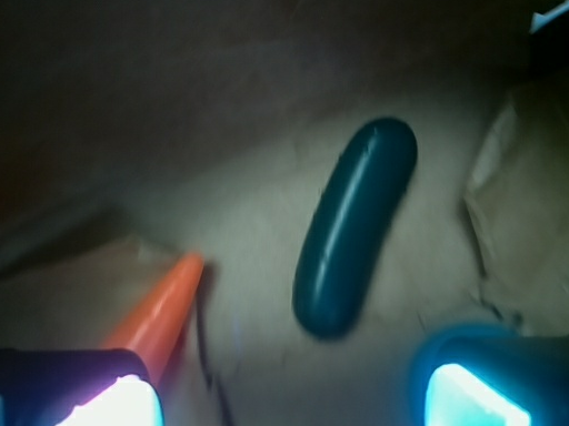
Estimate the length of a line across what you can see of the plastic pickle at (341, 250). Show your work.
Real size ≈ 7.4 cm
Opposite edges: (310, 333), (392, 118)
Size in pixels = √((392 − 310)² + (333 − 118)²) = 230 px
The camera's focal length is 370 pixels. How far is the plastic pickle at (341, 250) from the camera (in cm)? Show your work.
Depth = focal length × real size ÷ size in pixels = 370 × 7.4 ÷ 230 = 11.9 cm
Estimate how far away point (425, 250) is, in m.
0.124
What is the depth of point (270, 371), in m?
0.126
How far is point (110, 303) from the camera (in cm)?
13.4
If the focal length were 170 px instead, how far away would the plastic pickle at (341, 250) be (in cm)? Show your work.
Depth = focal length × real size ÷ size in pixels = 170 × 7.4 ÷ 230 = 5.5 cm
